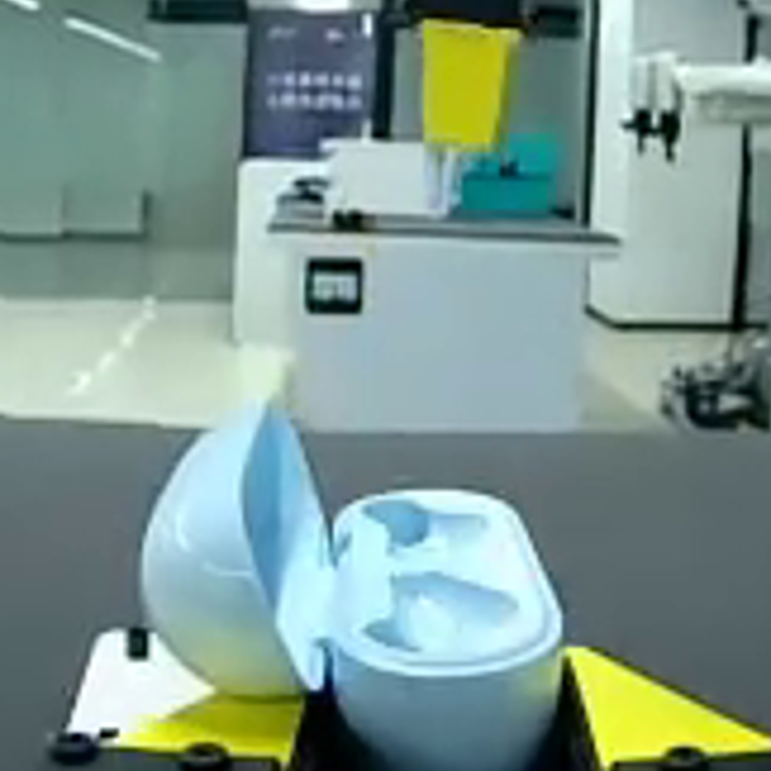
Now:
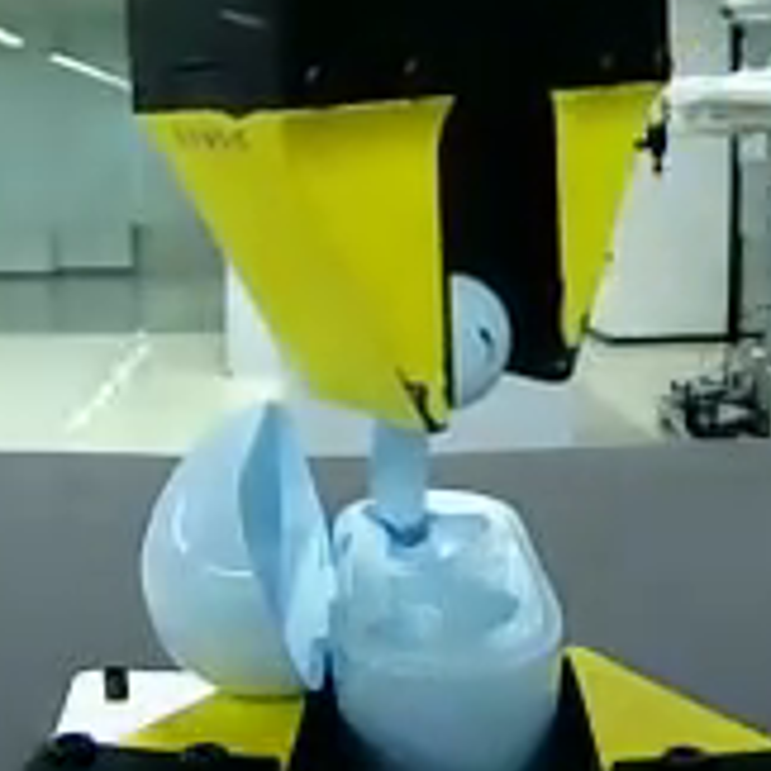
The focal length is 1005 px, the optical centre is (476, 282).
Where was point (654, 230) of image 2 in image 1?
[663, 216]
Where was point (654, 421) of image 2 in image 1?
[656, 406]
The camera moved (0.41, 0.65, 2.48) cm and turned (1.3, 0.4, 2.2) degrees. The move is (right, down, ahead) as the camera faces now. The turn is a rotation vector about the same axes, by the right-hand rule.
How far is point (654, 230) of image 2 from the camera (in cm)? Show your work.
In image 1: (663, 216)
Lens distortion: small
Without the rotation = (663, 216) rotated by (-1.3, -0.4, -2.2) degrees = (653, 232)
Disparity in y = 232 - 230 = 2 px, too small to triangulate
Estimated depth: about 466.4 cm
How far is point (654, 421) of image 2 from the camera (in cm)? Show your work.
In image 1: (656, 406)
Lens distortion: small
Without the rotation = (656, 406) rotated by (-1.3, -0.4, -2.2) degrees = (654, 422)
Disparity in y = 422 - 421 = 1 px, too small to triangulate
Estimated depth: about 349.3 cm
